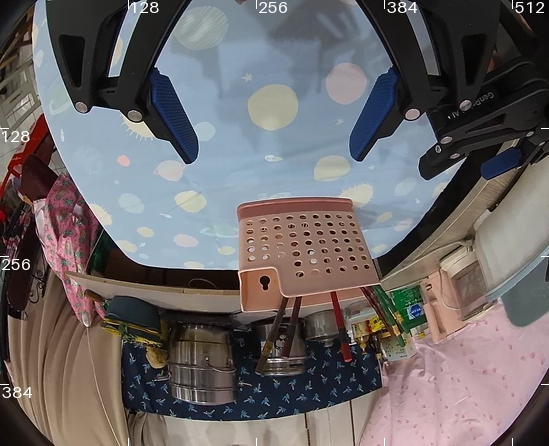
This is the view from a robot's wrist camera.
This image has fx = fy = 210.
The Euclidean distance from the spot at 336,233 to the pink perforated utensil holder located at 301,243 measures six centimetres.
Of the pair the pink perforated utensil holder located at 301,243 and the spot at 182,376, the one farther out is the spot at 182,376.
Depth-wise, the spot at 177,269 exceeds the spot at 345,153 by forty-two centimetres.
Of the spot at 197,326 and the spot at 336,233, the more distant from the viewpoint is the spot at 197,326.
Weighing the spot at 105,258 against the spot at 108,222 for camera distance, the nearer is the spot at 108,222.
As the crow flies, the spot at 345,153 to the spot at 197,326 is seventy-five centimetres.
